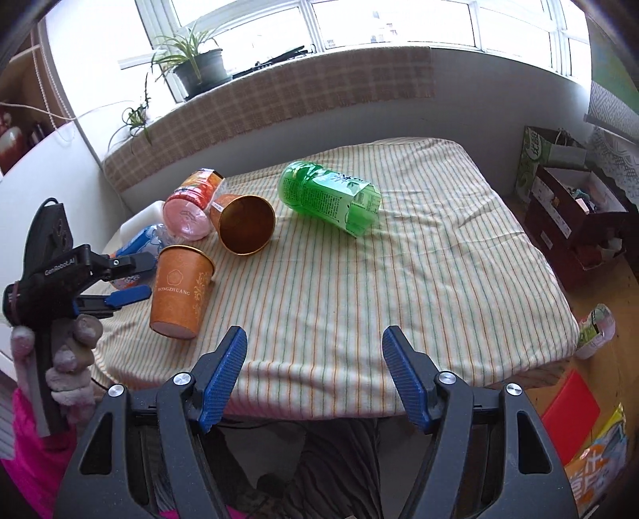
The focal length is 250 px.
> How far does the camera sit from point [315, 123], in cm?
47.1 centimeters, roughly.
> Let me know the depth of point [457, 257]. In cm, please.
Estimated at 21.1 centimeters.
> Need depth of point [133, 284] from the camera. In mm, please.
Its depth is about 327 millimeters.
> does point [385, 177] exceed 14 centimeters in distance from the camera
Yes
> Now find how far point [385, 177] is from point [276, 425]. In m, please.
Somewhere around 0.709 meters.
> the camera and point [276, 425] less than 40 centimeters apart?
No
